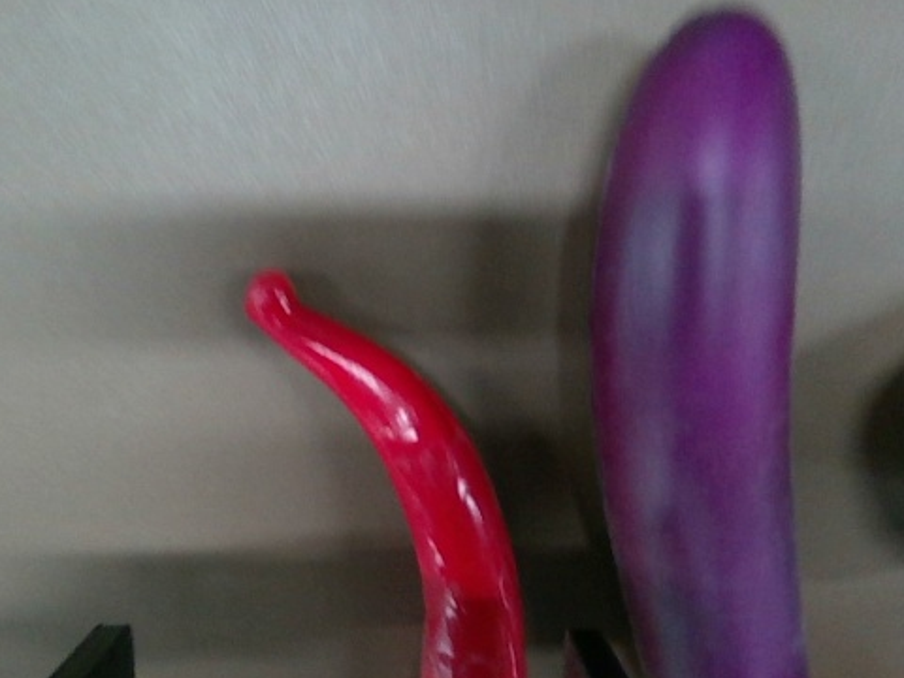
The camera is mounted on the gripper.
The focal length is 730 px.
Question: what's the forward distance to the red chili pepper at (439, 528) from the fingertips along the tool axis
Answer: 5 mm

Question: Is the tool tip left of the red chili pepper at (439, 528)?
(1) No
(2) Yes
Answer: 2

